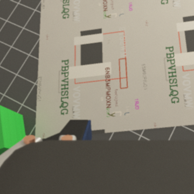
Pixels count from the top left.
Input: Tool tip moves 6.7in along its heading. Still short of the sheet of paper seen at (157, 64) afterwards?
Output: yes
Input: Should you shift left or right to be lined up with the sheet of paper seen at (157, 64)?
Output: The sheet of paper seen at (157, 64)? right.
